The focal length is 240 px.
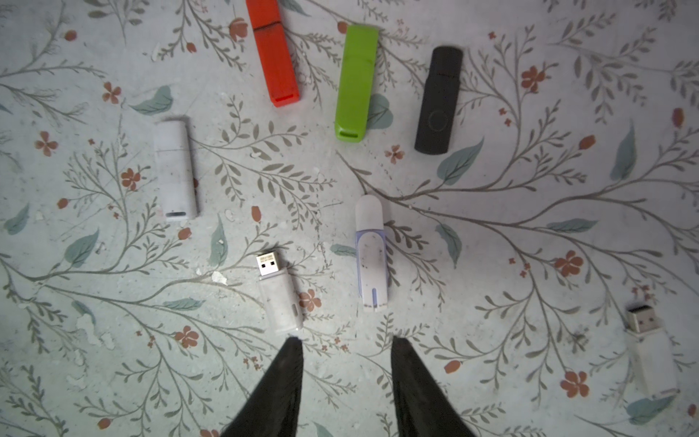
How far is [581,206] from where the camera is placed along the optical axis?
149mm

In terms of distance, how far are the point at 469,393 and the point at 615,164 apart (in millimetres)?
162

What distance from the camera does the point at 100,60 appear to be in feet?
0.492

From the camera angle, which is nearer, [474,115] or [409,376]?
[409,376]

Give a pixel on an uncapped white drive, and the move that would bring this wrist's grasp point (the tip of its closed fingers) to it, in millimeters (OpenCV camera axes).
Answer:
(277,292), offset (-44, -5, 58)

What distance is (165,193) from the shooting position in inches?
5.98

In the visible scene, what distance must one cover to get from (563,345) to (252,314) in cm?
20.6

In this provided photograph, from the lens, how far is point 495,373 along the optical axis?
16.3 cm

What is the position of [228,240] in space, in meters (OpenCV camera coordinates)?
(-0.077, 0.016, 0.159)

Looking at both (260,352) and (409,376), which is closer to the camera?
(409,376)

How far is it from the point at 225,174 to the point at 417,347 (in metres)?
0.165

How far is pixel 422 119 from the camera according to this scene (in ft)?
0.460

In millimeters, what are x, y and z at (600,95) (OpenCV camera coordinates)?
(148, -64, 142)

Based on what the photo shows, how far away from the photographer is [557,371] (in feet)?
0.529

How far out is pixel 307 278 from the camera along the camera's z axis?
0.161m

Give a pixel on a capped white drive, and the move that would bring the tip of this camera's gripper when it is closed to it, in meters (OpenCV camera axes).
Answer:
[175, 170], offset (-0.108, -0.076, 0.057)

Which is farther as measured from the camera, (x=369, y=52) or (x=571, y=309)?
(x=571, y=309)

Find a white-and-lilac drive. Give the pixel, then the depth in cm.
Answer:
(372,254), 14.7 cm

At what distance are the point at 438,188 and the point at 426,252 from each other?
1.51 inches

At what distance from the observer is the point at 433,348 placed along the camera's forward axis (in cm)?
16.3
